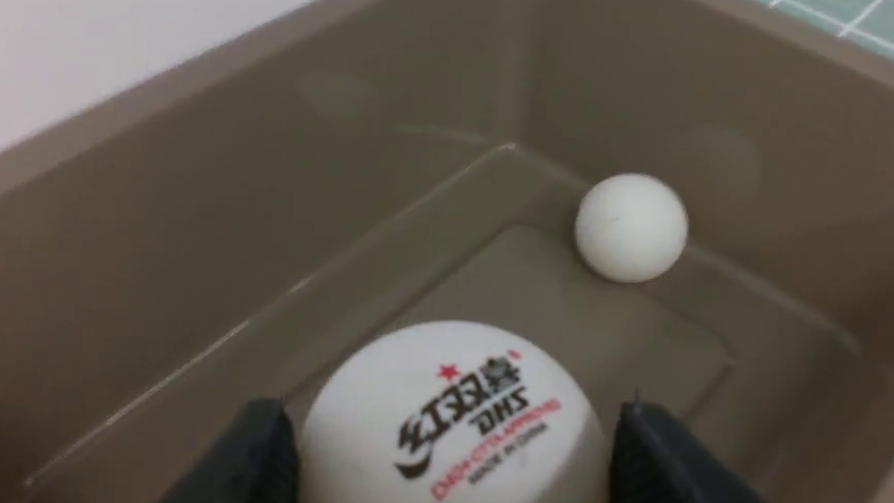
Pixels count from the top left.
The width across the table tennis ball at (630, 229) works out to 0.04 meters.
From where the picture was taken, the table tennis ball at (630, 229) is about 0.35 meters away.
